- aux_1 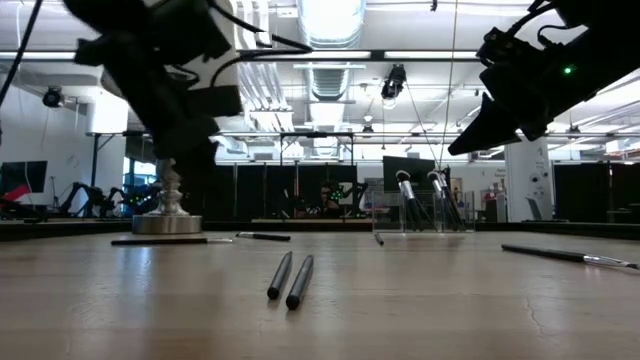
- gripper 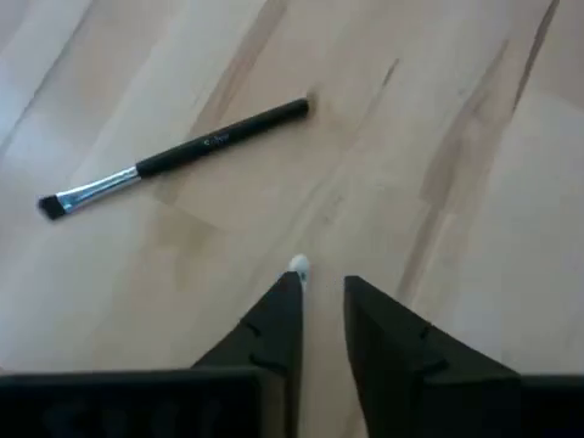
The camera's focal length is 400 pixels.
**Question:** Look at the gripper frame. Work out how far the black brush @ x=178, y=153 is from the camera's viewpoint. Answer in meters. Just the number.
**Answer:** 0.181

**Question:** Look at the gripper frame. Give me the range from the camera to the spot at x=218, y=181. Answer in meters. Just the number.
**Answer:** 0.178

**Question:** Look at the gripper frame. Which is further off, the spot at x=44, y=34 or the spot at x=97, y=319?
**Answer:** spot at x=44, y=34

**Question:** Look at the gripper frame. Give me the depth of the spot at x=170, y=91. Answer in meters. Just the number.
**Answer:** 0.196

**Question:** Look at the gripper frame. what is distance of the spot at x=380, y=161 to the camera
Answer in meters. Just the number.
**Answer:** 0.171

